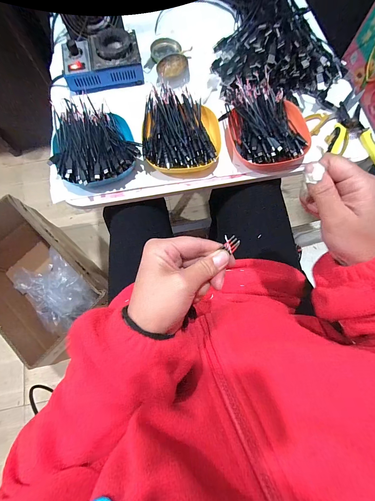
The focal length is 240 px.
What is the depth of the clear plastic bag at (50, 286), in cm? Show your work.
Endpoints: (17, 269), (69, 327)
Real size: about 22.6 cm
Apparent size = sqrt((69 - 17)^2 + (327 - 269)^2) = 78 px
Depth = focal length * real size / apparent size = 240 * 22.6 / 78 = 69.5 cm
